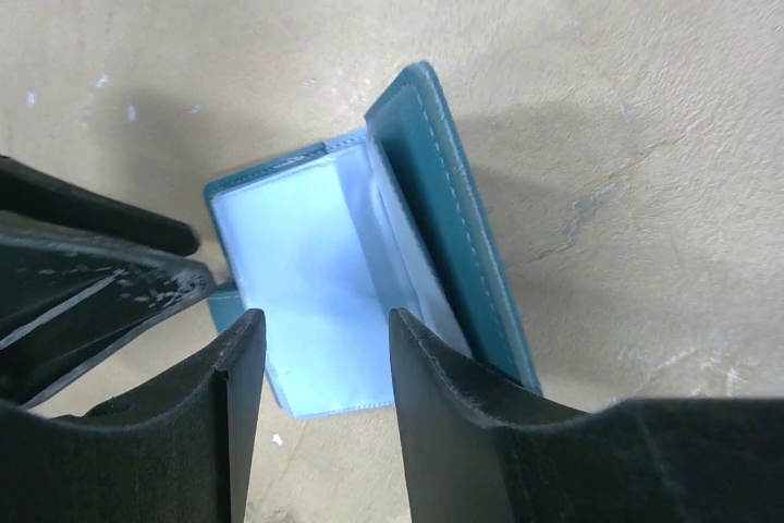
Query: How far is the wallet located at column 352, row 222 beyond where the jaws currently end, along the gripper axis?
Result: 0.028m
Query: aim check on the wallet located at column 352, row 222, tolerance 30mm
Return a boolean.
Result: true
